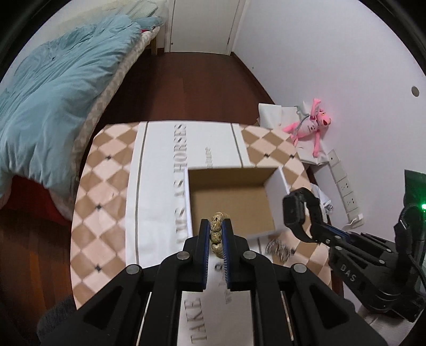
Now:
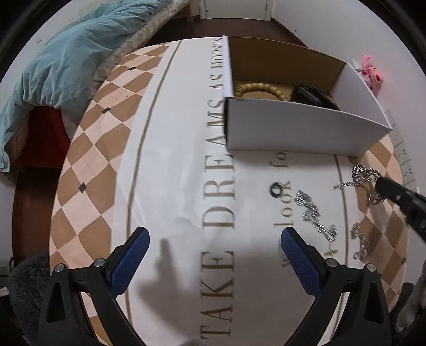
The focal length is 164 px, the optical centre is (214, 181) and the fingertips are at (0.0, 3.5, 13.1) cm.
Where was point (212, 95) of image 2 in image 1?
[176, 204]
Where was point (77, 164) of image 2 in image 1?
[87, 249]
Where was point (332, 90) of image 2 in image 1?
[265, 182]
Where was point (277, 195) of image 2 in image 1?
[218, 269]
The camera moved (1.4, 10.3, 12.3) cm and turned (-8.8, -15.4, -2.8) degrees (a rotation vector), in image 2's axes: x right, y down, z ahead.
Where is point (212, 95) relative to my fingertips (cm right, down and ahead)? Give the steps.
In image 1: (176, 204)
Lens distortion: too large to triangulate
Depth ≈ 18.7 cm
Right of the camera ≈ -0.3 cm
Down from the camera ≈ -10.9 cm
Offset = (right, down, depth) − fingertips = (-0.3, -10.9, 18.7) − (0.0, 3.5, 13.1) = (-0.3, -14.4, 5.6) cm
If I closed now, would that point be between the fingertips? no
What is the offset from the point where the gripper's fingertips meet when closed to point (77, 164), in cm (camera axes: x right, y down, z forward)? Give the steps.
In image 1: (87, 249)
Lens distortion: too large to triangulate
Depth ≈ 16.7 cm
Right of the camera ≈ -18.9 cm
Down from the camera ≈ -2.4 cm
Offset = (right, down, depth) − fingertips = (-18.9, -2.4, 16.7) − (0.0, 3.5, 13.1) = (-18.9, -5.9, 3.6) cm
If I closed now, would that point be between the fingertips? no
